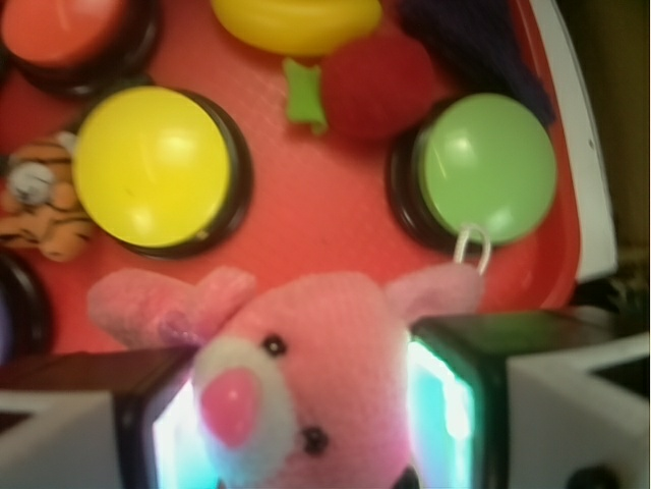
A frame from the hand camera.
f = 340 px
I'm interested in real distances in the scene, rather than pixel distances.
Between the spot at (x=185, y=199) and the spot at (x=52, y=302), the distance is 11.0 cm.
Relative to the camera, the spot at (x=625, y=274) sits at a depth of 19.7 cm.
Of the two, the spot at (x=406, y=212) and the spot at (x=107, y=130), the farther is the spot at (x=406, y=212).
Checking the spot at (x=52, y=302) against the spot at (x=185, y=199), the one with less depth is the spot at (x=185, y=199).
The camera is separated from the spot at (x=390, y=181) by 18.4 cm.
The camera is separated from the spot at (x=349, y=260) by 19.1 cm.
